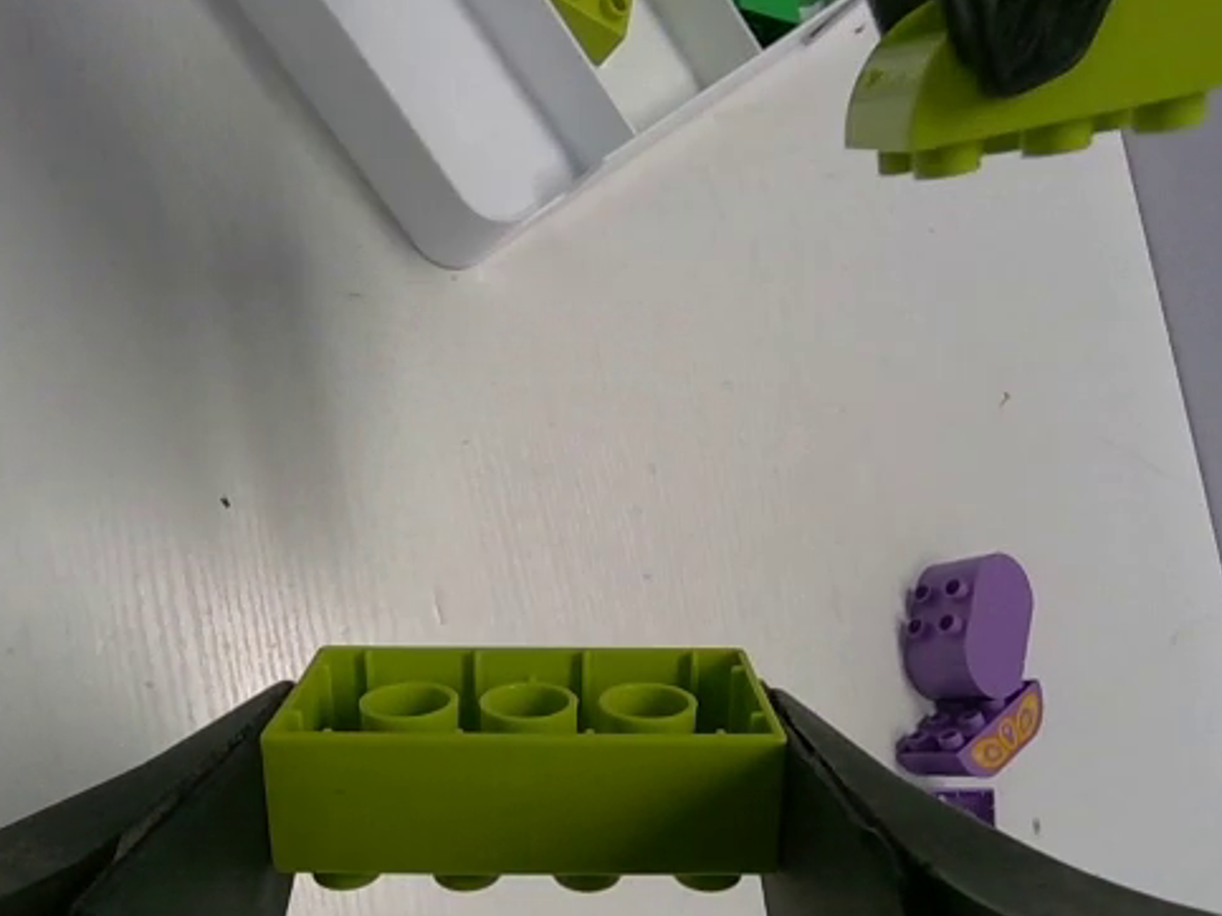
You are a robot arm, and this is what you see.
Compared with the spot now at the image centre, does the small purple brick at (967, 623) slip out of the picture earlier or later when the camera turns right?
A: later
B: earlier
A
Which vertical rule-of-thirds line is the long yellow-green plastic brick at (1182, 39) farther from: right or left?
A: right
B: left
B
